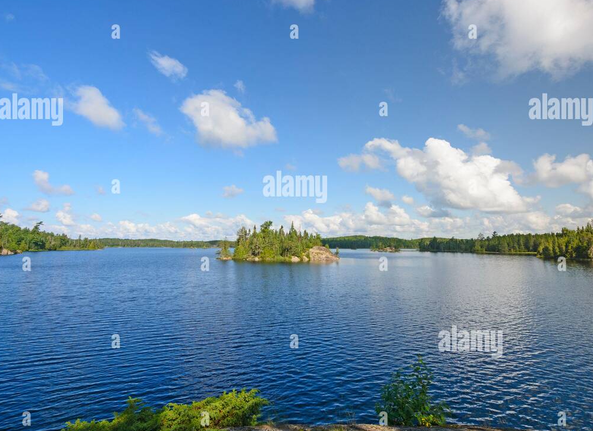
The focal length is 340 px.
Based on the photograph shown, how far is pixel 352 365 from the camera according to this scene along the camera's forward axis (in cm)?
3659

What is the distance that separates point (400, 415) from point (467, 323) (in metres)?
37.1

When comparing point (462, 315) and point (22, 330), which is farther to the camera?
point (462, 315)

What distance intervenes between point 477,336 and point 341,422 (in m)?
31.7

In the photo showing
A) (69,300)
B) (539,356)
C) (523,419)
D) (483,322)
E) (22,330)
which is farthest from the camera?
(69,300)

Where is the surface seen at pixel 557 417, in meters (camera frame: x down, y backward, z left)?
(15.55, -26.20, -20.05)

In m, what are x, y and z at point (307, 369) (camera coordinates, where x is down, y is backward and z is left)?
(16.29, -35.66, -1.19)

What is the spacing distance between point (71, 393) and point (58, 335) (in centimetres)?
2041

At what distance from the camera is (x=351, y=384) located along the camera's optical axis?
1267 inches

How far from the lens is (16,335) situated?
4490cm

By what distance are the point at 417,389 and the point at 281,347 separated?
1778cm

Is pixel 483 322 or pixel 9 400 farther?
pixel 483 322

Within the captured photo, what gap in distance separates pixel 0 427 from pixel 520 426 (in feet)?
123

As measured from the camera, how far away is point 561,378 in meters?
33.5

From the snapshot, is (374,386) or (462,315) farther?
(462,315)

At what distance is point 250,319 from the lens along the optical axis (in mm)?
57463

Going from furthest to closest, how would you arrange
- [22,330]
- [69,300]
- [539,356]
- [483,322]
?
[69,300] > [483,322] > [22,330] > [539,356]

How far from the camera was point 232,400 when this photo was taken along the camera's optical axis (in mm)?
24212

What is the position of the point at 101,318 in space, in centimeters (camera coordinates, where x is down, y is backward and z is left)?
(1697, -5529, 3188)

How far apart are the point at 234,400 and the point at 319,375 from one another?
12460 mm

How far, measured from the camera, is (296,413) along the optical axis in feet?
87.4

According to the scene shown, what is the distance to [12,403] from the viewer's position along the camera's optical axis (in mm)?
27443

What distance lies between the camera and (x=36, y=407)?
26.8 metres
